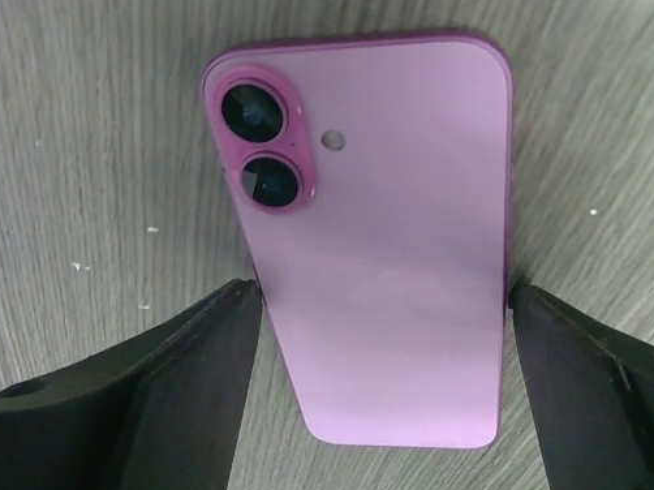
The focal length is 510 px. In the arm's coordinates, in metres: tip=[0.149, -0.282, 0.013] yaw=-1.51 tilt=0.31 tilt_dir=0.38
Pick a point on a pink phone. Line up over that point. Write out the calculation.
Pink phone: pixel (365, 150)
Where the gripper would land: (388, 290)
Offset right in the image ~ -0.004 m
Offset up in the image ~ 0.046 m
Image right, in the arm's axes = (cos(yaw), sin(yaw)) = (cos(-1.51), sin(-1.51)) = (0.061, -0.998)
Image up, in the arm's axes = (-sin(yaw), cos(yaw)) = (0.998, 0.061)
Move = offset right * image right + offset up * image up = -0.004 * (0.061, -0.998) + 0.046 * (0.998, 0.061) = (0.046, 0.007) m
Goal = tip + move = (0.149, -0.282) + (0.046, 0.007) = (0.195, -0.275) m
Distance to move = sqrt(0.046**2 + 0.007**2) = 0.047 m
Lined up to begin with (within 0.02 m)? 0.047 >= 0.02, so no
